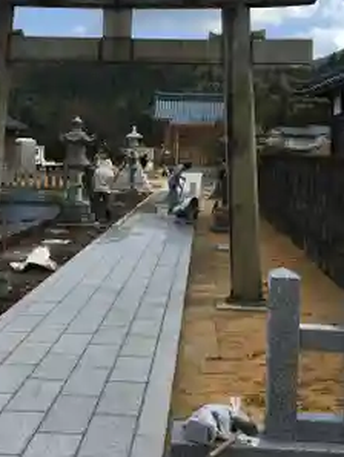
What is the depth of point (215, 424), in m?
3.521
